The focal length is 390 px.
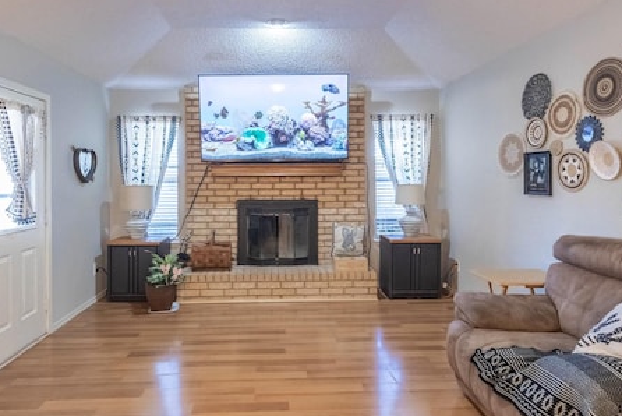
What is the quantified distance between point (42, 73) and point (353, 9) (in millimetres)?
2910

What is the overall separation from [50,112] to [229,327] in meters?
2.62

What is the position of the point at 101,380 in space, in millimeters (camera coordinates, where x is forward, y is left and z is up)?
(2784, 1485, -1201)

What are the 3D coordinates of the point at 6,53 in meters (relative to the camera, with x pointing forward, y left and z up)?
(2.79, 2.37, 1.20)

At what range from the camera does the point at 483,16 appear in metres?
3.24

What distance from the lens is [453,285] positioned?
4977 millimetres

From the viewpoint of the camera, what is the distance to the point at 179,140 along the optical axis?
5.00 m

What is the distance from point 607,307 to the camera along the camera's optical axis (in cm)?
236

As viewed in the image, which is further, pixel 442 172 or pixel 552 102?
pixel 442 172

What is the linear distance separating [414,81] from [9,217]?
4591 mm

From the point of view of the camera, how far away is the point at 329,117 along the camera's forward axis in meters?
4.67

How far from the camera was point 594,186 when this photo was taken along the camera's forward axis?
2831 millimetres

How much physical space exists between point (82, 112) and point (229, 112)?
1612 millimetres

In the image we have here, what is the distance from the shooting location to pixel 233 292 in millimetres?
4593

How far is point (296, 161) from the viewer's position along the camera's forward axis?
15.8ft

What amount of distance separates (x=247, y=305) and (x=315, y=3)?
10.5 feet

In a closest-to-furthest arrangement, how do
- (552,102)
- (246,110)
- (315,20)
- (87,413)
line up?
(87,413) < (552,102) < (315,20) < (246,110)

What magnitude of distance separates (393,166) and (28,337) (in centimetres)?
427

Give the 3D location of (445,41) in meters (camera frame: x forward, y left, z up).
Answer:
(3.90, -1.35, 1.69)

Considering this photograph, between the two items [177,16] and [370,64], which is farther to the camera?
[370,64]

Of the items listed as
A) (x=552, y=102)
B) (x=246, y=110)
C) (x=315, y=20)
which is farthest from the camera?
(x=246, y=110)

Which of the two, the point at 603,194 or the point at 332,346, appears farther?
the point at 332,346

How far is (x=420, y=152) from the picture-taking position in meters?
5.20
